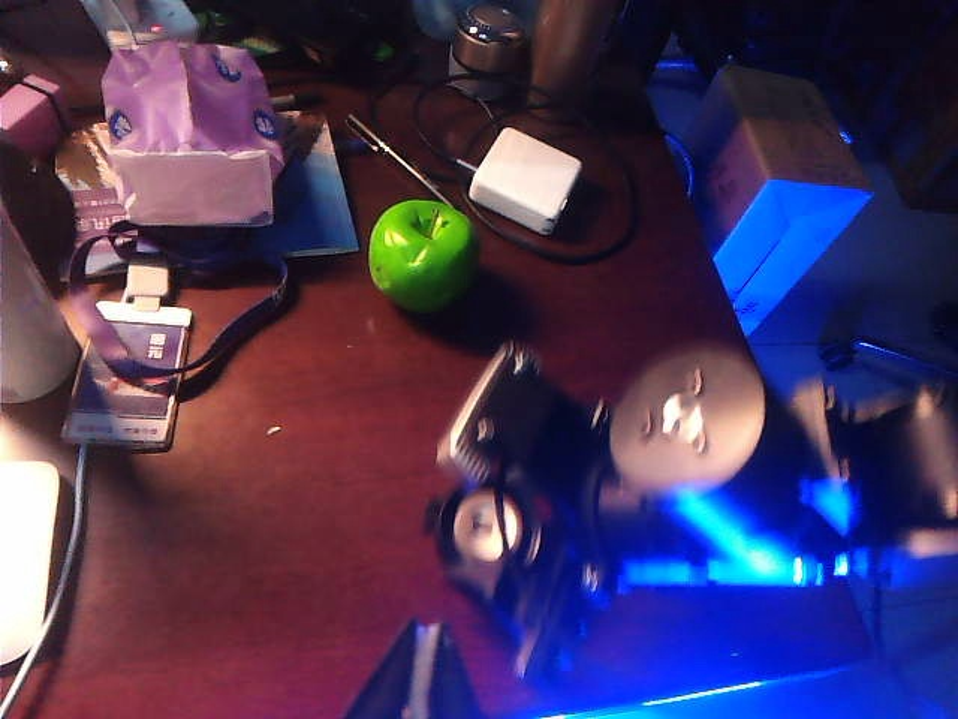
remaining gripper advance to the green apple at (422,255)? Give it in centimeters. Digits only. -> 38
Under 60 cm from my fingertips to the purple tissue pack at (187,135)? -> yes
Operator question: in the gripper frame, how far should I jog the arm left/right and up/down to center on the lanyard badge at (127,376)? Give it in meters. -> 0.23 left / 0.14 down
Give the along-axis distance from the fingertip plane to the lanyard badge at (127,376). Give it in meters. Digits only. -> 0.31
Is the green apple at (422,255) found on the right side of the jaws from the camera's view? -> no
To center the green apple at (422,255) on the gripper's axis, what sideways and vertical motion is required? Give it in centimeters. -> 4 left / 8 down
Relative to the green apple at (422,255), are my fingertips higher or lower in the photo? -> lower
